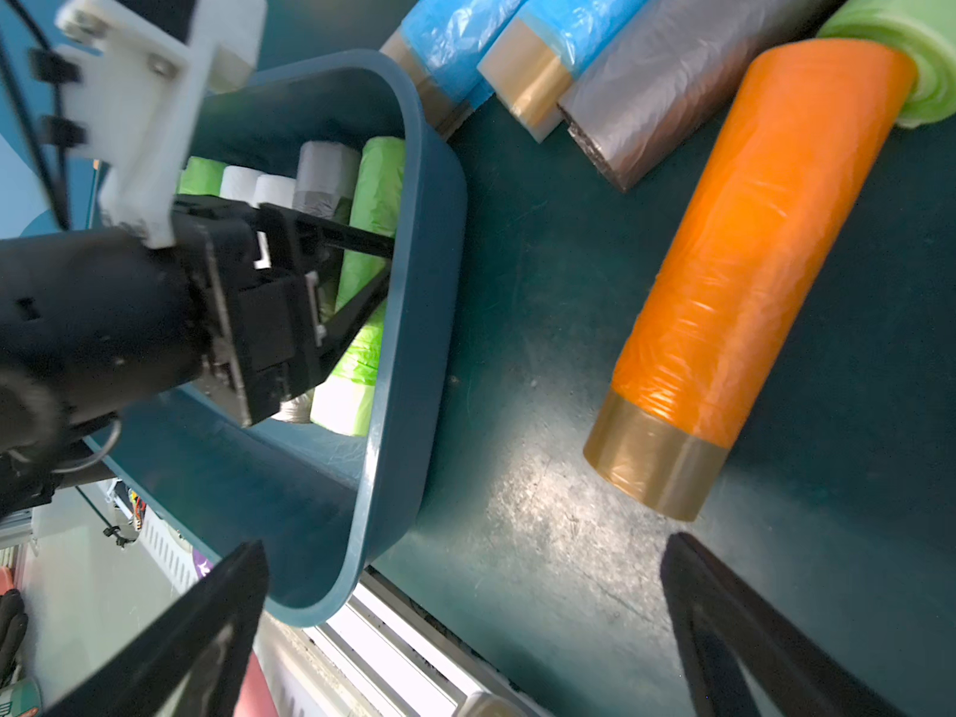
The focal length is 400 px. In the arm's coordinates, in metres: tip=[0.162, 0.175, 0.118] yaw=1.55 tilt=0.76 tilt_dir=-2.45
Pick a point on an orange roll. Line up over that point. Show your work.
Orange roll: at (744, 260)
Spot straight below the gripper: (584, 478)
Error right in the image ≈ 0.061 m
Error up in the image ≈ 0.078 m
Image right, in the arm's axes = (cos(yaw), sin(yaw)) = (cos(1.55), sin(1.55)) = (0.021, 1.000)
Image up, in the arm's axes = (-sin(yaw), cos(yaw)) = (-1.000, 0.021)
Move = error right * image right + error up * image up = 0.061 * (0.021, 1.000) + 0.078 * (-1.000, 0.021) = (-0.077, 0.063) m
Target = tip + move = (0.162, 0.175) + (-0.077, 0.063) = (0.085, 0.238) m
Length of the move = sqrt((-0.077)^2 + 0.063^2) = 0.099 m
Lined up before the move (within 0.02 m)? 0.099 >= 0.02, so no
